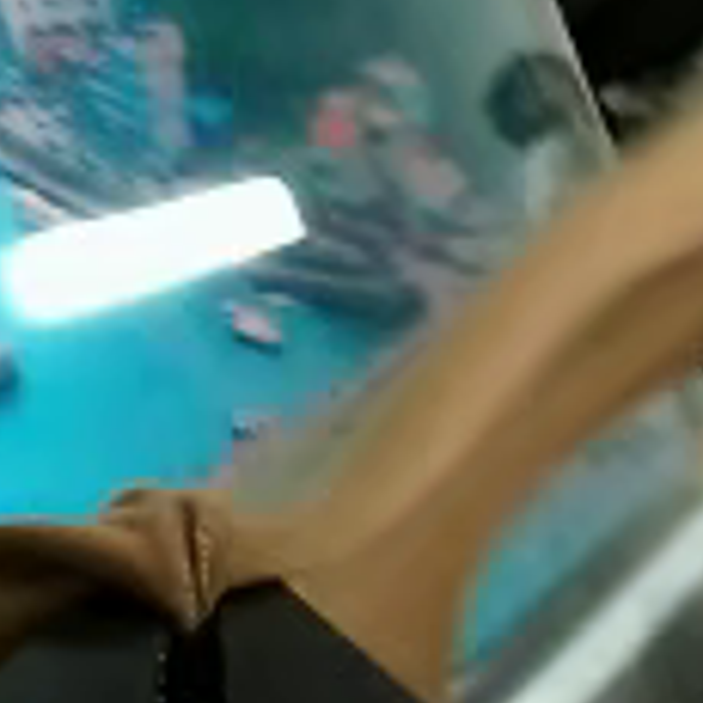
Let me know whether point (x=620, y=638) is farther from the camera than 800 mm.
Yes.
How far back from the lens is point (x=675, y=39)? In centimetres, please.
Close to 302.5 cm.
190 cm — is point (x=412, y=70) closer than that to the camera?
Yes.
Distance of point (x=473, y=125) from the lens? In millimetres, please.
Roughly 1072 mm from the viewpoint.
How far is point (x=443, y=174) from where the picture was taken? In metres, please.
I'd say 1.016 m.
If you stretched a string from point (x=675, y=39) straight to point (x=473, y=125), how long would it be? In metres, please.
Close to 2.082 m.
